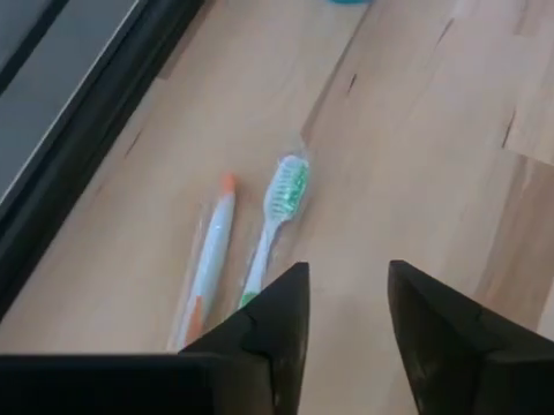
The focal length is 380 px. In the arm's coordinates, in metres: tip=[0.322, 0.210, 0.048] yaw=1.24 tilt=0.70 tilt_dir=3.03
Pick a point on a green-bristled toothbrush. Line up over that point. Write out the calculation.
Green-bristled toothbrush: pixel (272, 226)
Going straight down, the gripper lands at: (367, 296)
Gap right in the image ~ -0.042 m
Gap up in the image ~ 0.032 m
Image right, in the arm's axes = (cos(yaw), sin(yaw)) = (cos(1.24), sin(1.24)) = (0.325, 0.946)
Image up, in the arm's axes = (-sin(yaw), cos(yaw)) = (-0.946, 0.325)
Move = gap right * image right + gap up * image up = -0.042 * (0.325, 0.946) + 0.032 * (-0.946, 0.325) = (-0.044, -0.029) m
Goal = tip + move = (0.322, 0.210) + (-0.044, -0.029) = (0.278, 0.181) m
Length of the move = sqrt((-0.044)**2 + (-0.029)**2) = 0.053 m
Lined up before moving (within 0.02 m)? 0.053 >= 0.02, so no
